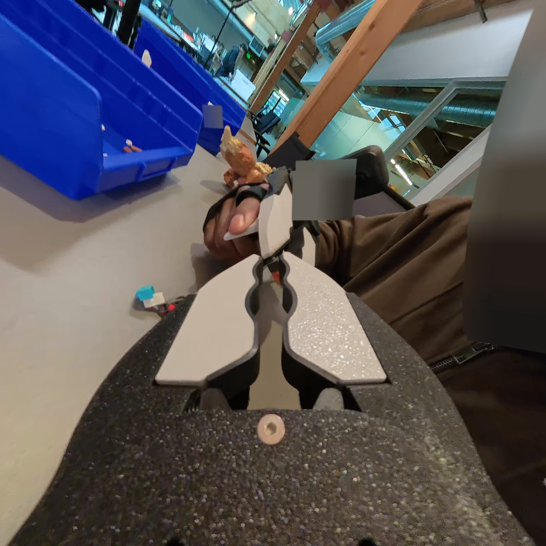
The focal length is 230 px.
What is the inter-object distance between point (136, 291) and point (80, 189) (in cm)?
10.8

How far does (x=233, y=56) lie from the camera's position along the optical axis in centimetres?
465.9

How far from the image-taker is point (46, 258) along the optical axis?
0.165 meters

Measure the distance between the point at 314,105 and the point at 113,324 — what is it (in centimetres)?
174.5

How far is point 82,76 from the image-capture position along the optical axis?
1.030 ft

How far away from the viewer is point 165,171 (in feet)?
1.018

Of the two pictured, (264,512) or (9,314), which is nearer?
(264,512)

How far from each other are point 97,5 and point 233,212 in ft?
15.641

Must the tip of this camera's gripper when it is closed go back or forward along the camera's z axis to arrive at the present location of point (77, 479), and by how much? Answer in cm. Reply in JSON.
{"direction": "back", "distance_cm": 9.9}

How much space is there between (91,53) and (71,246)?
30.2cm

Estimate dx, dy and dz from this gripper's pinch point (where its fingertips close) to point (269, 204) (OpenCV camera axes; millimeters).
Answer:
(-2, -41, 24)

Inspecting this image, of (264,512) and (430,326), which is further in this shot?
(430,326)

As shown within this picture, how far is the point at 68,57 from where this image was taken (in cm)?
30.5

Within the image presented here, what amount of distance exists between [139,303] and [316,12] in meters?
6.176

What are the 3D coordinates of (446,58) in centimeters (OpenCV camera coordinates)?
(198.6, -245.0, 261.6)

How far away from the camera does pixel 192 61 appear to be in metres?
0.780

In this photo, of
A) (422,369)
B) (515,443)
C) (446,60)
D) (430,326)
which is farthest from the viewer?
(446,60)

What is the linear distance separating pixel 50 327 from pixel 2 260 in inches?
2.21

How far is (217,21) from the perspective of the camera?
460.2 centimetres

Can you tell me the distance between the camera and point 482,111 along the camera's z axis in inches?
103.85

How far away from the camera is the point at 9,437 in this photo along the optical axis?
0.104 metres

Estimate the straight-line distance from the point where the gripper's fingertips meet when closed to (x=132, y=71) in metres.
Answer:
0.365

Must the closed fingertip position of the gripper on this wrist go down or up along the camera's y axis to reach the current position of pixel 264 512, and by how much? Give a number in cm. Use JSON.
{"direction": "down", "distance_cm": 5.0}

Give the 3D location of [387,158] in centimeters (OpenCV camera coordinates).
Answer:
(147.1, -146.4, 293.7)

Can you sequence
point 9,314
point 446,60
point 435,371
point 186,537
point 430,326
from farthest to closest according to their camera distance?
point 446,60 > point 430,326 > point 435,371 > point 9,314 > point 186,537

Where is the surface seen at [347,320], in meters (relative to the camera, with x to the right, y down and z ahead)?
(0.027, 0.017, 0.083)

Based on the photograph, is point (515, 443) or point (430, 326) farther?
point (430, 326)
